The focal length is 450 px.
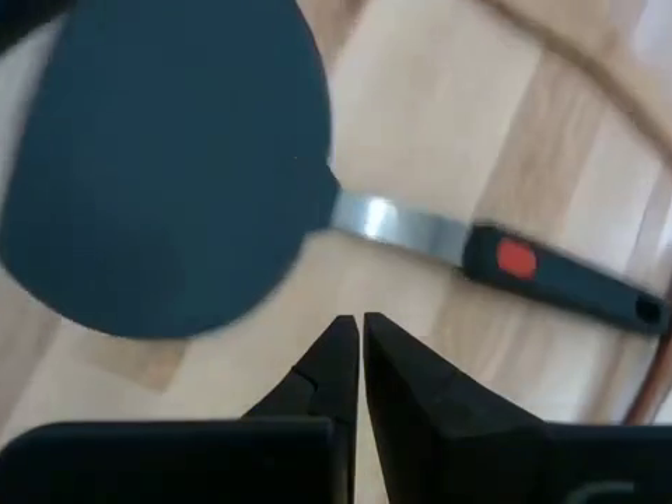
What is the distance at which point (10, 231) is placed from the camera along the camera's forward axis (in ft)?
0.36

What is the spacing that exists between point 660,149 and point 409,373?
251 millimetres

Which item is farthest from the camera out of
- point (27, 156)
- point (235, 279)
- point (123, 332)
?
point (235, 279)

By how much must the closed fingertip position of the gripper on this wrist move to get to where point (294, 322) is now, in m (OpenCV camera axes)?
(-0.024, 0.009, 0.078)

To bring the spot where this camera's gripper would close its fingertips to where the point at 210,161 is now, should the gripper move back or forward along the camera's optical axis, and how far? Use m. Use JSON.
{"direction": "forward", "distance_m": 0.033}

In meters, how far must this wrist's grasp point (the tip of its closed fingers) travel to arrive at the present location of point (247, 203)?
0.07

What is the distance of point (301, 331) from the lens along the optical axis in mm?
188

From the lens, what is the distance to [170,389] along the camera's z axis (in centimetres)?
17.2

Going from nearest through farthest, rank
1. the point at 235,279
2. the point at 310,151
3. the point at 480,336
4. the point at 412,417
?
the point at 412,417
the point at 235,279
the point at 310,151
the point at 480,336

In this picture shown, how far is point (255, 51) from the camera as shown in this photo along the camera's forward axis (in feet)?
0.50

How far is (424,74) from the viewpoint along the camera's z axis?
0.21m

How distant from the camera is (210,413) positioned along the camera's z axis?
17.5 centimetres

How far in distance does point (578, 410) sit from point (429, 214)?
0.13m

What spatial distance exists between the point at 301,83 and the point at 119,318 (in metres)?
0.10

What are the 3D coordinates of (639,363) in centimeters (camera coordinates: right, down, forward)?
(15.8, 5.8, 23.8)

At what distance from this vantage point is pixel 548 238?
0.23m

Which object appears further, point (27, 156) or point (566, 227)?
point (566, 227)

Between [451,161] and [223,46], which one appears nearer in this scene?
[223,46]

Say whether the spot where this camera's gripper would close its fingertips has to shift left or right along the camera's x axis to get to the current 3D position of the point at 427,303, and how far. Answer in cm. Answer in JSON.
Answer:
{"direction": "right", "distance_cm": 3.4}

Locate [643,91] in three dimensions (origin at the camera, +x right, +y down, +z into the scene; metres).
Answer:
(0.163, -0.085, 0.245)

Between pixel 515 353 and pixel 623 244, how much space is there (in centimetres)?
8.6

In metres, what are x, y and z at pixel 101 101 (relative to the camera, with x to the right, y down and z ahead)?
(-0.062, -0.040, 0.117)

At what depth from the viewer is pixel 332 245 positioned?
193 mm

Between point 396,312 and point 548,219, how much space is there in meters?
0.09

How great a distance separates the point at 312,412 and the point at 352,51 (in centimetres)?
17.8

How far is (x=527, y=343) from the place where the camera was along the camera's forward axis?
0.22m
